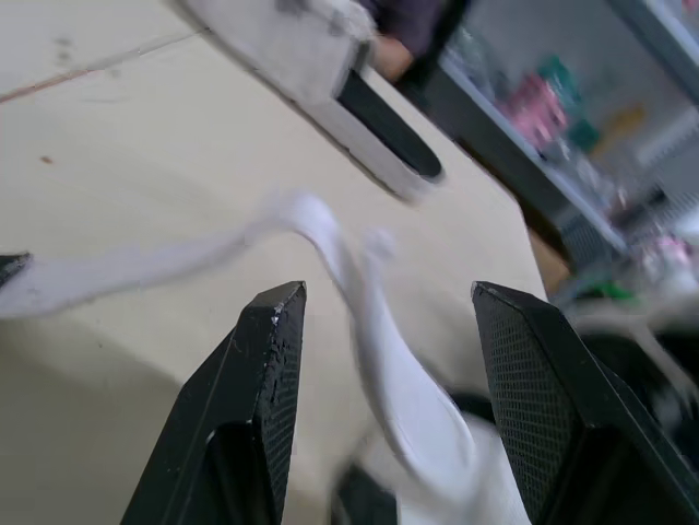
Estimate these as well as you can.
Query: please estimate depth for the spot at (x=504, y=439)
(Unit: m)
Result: 0.085 m or so.
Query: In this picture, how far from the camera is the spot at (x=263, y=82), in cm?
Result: 32.1 cm, roughly.
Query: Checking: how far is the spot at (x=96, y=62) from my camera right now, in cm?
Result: Around 21.2 cm.
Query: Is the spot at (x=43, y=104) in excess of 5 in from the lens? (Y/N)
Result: Y
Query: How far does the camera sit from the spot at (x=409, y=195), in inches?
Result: I'd say 13.8 in.
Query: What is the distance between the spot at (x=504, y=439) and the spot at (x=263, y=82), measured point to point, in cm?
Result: It comes to 30.7 cm.
